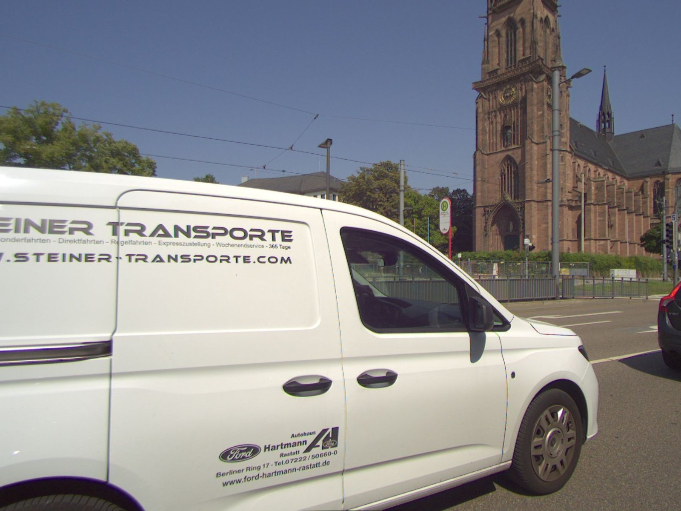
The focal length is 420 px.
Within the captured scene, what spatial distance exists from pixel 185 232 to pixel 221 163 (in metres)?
0.34

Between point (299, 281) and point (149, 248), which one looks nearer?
point (149, 248)

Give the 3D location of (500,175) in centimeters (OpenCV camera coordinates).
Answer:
(2782, -1327, 7184)

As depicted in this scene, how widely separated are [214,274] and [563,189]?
261ft

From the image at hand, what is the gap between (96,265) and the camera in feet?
5.13

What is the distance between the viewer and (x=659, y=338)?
5.35m

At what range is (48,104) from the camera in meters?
1.57

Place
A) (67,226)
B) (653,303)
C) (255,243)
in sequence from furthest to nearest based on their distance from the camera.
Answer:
1. (653,303)
2. (255,243)
3. (67,226)

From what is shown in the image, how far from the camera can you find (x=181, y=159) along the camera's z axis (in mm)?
1783

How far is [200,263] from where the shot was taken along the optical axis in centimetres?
170

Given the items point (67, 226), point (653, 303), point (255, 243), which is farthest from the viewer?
point (653, 303)

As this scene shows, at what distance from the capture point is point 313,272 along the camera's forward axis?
195 cm

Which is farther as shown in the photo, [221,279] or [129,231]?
[221,279]

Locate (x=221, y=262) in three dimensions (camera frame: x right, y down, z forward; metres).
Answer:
(-0.49, 0.03, 1.74)

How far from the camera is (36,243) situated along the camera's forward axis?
1528 mm

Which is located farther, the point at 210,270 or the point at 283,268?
the point at 283,268

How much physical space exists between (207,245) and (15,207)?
66 centimetres

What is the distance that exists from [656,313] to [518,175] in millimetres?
69024

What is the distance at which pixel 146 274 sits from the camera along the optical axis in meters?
1.67

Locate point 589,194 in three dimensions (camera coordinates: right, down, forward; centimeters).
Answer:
(4191, -985, 6912)

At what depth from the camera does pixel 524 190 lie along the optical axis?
2599 inches

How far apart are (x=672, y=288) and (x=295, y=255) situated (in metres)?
5.75

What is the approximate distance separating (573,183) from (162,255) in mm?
82437
